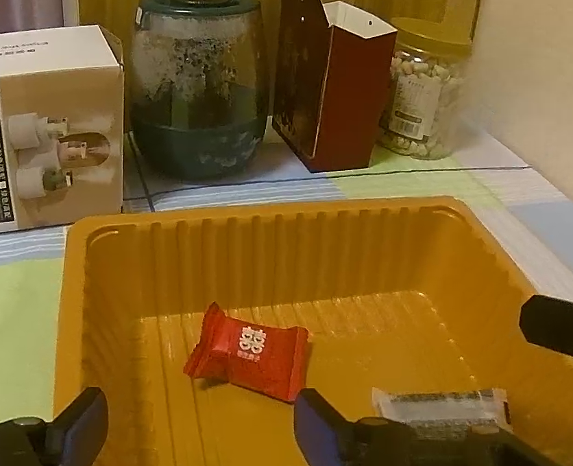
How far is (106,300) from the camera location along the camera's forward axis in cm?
28.5

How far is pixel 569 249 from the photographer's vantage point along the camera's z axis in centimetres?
46.2

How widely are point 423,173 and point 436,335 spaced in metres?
0.238

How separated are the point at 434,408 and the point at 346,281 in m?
0.118

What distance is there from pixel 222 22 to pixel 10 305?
265mm

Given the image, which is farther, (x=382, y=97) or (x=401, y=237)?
(x=382, y=97)

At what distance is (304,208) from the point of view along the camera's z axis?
32.9 centimetres

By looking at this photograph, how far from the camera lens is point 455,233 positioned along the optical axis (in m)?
0.350

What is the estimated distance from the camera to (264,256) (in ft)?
1.078

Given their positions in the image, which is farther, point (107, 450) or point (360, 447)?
point (107, 450)

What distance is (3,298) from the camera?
31.2 cm

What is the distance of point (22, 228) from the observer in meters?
0.369

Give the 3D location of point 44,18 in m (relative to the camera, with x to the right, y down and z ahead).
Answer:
(-0.571, -0.544, 1.088)

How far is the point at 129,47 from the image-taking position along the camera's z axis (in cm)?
45.7

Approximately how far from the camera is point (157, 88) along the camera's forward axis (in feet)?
1.304

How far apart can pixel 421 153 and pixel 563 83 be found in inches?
8.15

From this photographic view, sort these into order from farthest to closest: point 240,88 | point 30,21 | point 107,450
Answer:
1. point 30,21
2. point 240,88
3. point 107,450

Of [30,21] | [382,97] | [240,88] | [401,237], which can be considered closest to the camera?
[401,237]

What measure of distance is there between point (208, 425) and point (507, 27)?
60.3cm

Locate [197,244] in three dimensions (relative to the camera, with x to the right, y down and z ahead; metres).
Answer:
(-0.054, 0.007, 0.312)

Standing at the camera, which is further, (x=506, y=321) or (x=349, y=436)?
(x=506, y=321)

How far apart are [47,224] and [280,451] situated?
256 mm

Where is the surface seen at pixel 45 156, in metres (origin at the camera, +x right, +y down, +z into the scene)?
(-0.175, -0.059, 0.347)
